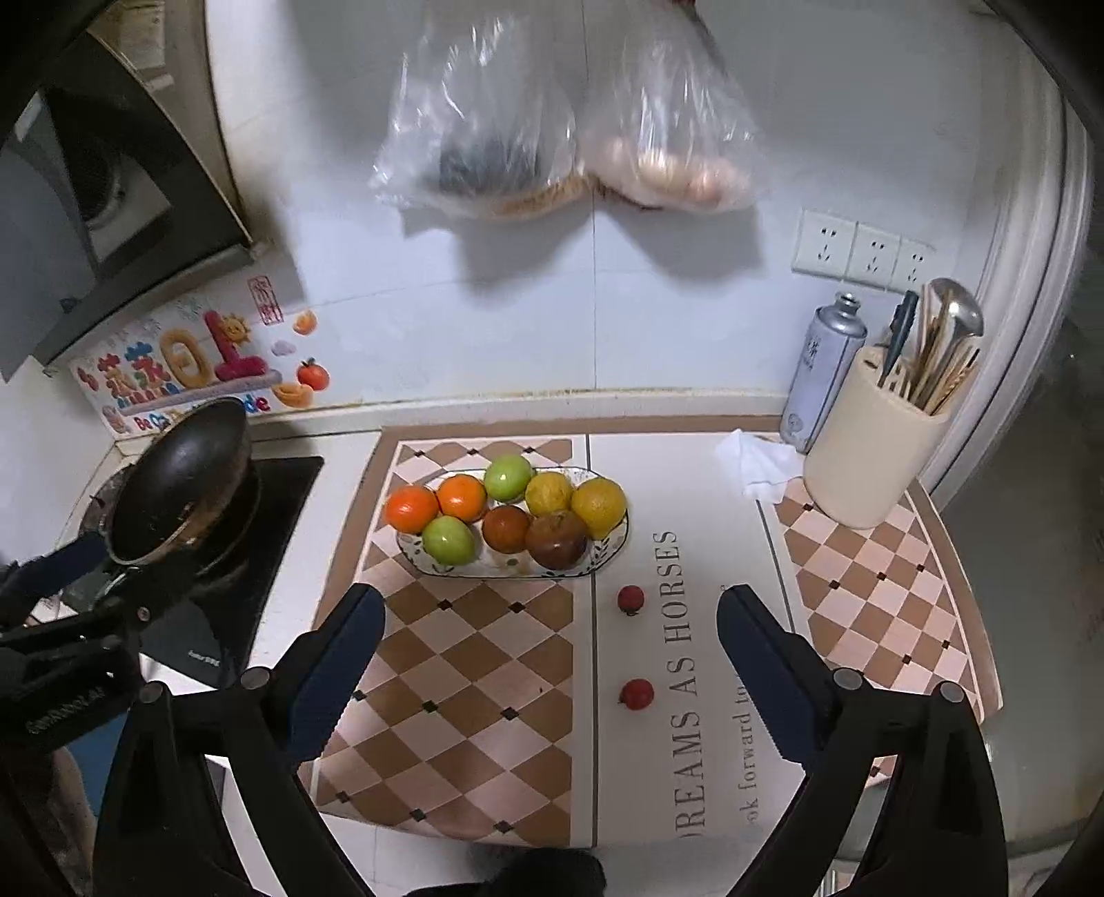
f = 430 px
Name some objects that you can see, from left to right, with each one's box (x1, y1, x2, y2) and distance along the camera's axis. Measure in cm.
- orange fruit: [384, 486, 440, 535]; 46.1 cm
- oval fruit plate: [396, 466, 629, 579]; 47.5 cm
- green apple: [422, 516, 476, 566]; 44.8 cm
- orange fruit: [437, 474, 486, 524]; 48.8 cm
- brown round fruit: [482, 505, 531, 554]; 45.1 cm
- green apple: [484, 455, 534, 502]; 49.4 cm
- yellow fruit: [525, 471, 573, 516]; 48.1 cm
- brown round fruit: [526, 511, 589, 571]; 42.9 cm
- yellow fruit: [571, 477, 627, 540]; 45.6 cm
- red strawberry: [617, 585, 645, 616]; 42.2 cm
- red strawberry: [619, 679, 655, 711]; 35.2 cm
- white cloth: [715, 430, 804, 504]; 54.0 cm
- silver spray can: [781, 293, 867, 453]; 42.7 cm
- beige utensil holder: [804, 348, 952, 530]; 38.9 cm

